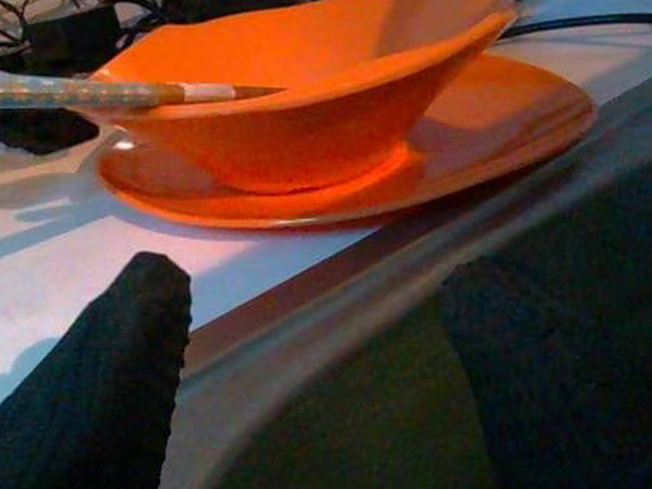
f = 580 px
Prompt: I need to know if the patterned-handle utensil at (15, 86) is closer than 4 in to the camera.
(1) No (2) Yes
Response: (1) No

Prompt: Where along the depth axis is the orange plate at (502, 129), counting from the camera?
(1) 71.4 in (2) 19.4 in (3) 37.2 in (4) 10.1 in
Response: (4) 10.1 in

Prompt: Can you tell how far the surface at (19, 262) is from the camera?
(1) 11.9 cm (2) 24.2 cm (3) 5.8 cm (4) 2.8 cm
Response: (2) 24.2 cm

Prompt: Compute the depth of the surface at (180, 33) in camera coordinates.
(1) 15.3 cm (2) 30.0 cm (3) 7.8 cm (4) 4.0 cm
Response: (2) 30.0 cm

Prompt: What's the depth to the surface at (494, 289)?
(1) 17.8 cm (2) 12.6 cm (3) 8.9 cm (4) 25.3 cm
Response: (3) 8.9 cm

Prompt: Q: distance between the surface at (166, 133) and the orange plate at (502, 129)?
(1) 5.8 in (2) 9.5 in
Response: (1) 5.8 in

